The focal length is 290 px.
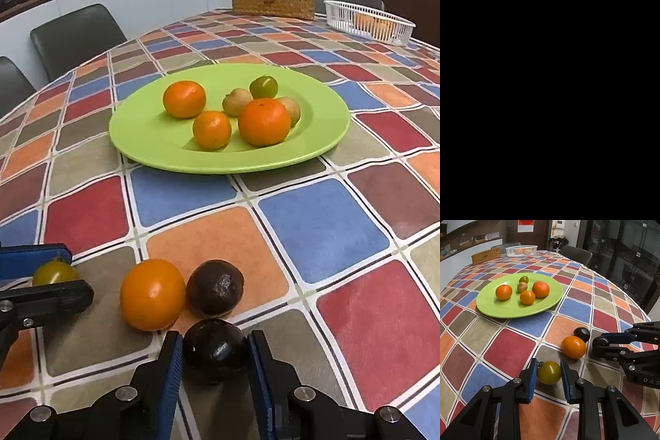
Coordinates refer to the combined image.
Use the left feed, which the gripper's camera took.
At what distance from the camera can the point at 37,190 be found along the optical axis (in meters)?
0.229

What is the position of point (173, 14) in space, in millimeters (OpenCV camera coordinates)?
(-254, -1210, 1361)

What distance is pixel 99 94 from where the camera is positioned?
0.367 m

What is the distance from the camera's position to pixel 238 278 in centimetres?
13.4

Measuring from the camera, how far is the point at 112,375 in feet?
0.400

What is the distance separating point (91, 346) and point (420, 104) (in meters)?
0.444

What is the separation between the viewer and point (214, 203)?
7.60 inches

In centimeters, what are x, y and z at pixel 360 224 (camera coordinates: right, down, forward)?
(9.1, 0.1, 17.3)

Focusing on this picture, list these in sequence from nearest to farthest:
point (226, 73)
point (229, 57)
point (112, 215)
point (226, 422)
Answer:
1. point (226, 422)
2. point (112, 215)
3. point (226, 73)
4. point (229, 57)

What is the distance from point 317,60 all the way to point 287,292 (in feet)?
1.322

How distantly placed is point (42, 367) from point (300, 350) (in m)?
0.140

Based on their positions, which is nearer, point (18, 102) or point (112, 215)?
point (112, 215)

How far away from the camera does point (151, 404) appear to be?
67 millimetres

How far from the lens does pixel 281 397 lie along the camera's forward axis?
0.227ft

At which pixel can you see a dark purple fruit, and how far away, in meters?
(216, 350), 0.101 meters

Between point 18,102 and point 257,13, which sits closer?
point 18,102

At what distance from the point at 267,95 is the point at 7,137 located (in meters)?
0.366

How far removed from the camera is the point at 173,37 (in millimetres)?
576
